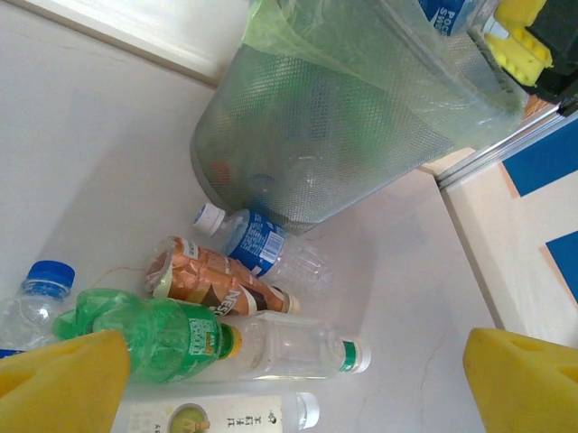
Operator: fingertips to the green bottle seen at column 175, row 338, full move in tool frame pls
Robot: left by 8.2cm, down by 11.4cm and forward by 11.7cm
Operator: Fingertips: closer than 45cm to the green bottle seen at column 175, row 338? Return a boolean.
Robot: true
